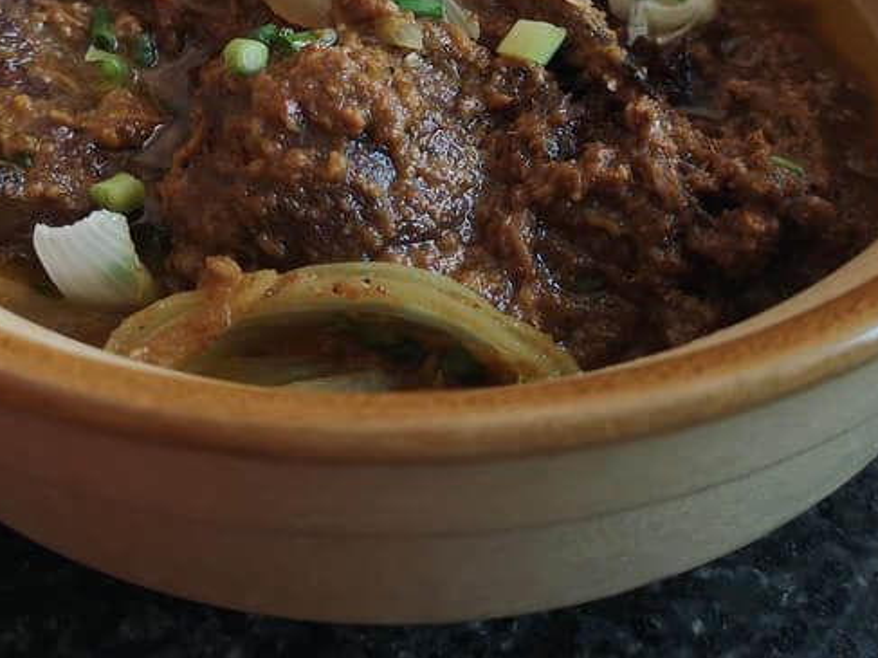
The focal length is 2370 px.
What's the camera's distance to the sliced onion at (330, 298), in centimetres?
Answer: The camera is 28.4 cm from the sliced onion at (330, 298).
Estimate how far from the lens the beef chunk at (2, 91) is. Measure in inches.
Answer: Looks like 12.8 in.
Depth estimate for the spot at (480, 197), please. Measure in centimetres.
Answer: Maybe 31.0 cm.
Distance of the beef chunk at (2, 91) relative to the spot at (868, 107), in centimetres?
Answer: About 11.9 cm.
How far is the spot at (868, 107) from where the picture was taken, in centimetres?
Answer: Somewhere near 32.8 cm.
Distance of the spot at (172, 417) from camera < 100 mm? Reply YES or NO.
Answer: NO
